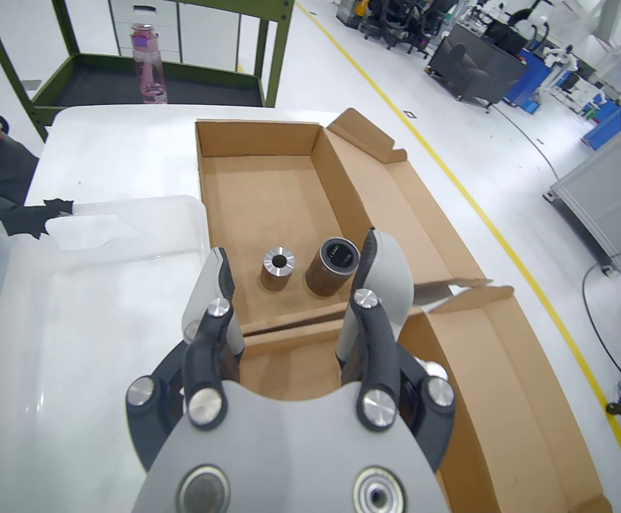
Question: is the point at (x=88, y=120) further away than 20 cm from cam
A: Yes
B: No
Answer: A

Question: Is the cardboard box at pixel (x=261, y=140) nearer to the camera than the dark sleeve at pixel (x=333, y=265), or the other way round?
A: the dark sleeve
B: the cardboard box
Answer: A

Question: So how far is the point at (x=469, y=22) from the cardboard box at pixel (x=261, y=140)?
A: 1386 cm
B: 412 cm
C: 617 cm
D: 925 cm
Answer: B

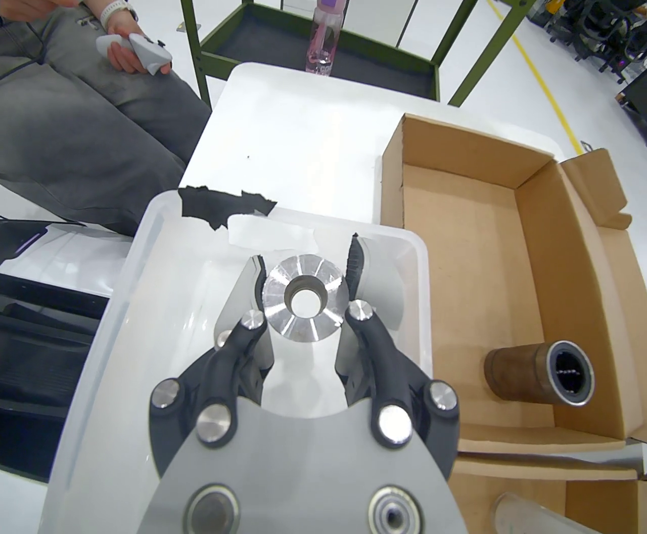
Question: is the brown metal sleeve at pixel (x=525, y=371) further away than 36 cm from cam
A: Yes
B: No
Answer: B

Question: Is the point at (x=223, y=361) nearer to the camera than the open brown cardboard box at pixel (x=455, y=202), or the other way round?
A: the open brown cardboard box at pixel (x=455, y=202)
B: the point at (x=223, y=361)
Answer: B

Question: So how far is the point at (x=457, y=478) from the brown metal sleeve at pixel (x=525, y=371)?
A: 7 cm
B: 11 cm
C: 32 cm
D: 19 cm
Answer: B

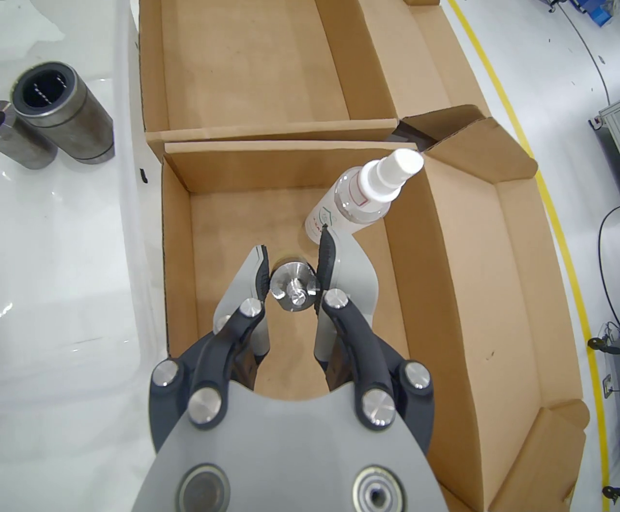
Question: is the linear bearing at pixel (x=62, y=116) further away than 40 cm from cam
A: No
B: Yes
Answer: A

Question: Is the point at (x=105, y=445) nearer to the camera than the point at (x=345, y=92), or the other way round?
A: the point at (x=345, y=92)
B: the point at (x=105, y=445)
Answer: B

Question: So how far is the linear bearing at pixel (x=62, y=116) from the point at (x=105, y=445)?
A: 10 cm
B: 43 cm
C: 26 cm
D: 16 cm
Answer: C

